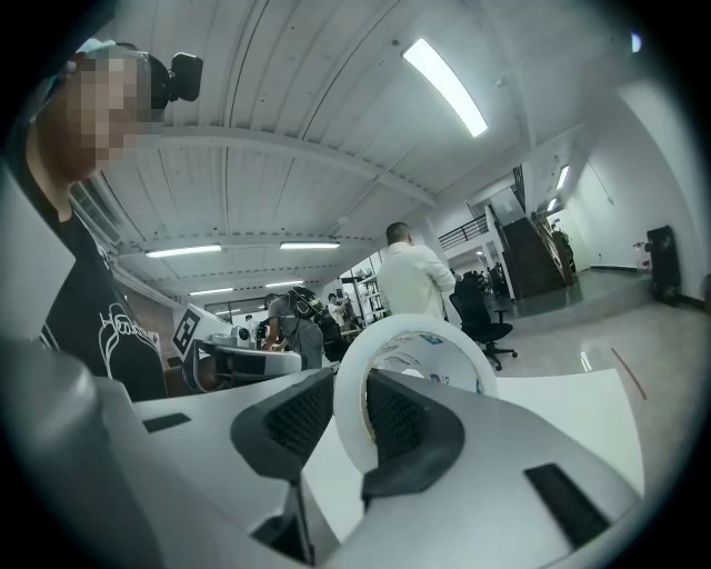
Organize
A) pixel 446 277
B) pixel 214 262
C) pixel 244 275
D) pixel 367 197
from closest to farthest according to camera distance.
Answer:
1. pixel 446 277
2. pixel 367 197
3. pixel 214 262
4. pixel 244 275

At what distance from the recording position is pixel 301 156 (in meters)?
1.238

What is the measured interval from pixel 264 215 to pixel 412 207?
241.0cm

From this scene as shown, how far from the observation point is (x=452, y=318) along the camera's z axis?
2467mm

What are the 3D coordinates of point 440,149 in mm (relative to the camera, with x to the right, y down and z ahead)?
(1015, -1592, 1518)

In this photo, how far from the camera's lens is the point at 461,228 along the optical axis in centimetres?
567.3

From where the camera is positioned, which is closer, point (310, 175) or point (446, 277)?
point (446, 277)

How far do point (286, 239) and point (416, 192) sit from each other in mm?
2150

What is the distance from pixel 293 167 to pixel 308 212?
2.714 feet

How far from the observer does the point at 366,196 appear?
2.191 m

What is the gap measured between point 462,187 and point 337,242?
7.332 ft

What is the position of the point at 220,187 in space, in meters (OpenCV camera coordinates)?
(-1.382, -1.011, 1.311)

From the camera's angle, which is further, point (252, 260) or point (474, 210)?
point (474, 210)

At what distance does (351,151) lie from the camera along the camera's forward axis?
143.1 centimetres

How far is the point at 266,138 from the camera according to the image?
0.989 meters

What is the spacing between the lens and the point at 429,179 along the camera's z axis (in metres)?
2.058

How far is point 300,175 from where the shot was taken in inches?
61.43
